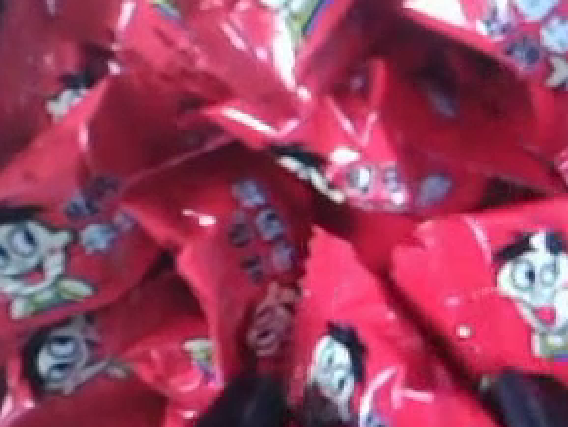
Where along the depth axis is pixel (x=565, y=406), counting from the camera? Roughly is fine.

around 4 in

Camera-to-pixel (x=392, y=227) range? Roughly is fine.

around 5 in

Is pixel (x=333, y=77) more distant from the camera than 1.8 in? Answer yes or no.

yes

Depth to pixel (x=79, y=315), please. Roughly is fine.

around 6 in

